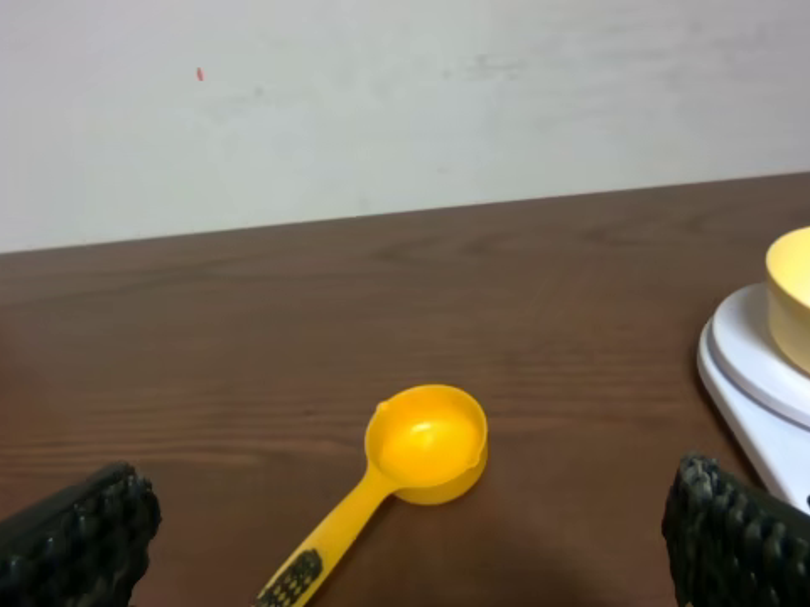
Query: How far are the gripper fingertips from the bright yellow measuring spoon? I need it in cm.
Result: The fingertips are 21.2 centimeters from the bright yellow measuring spoon.
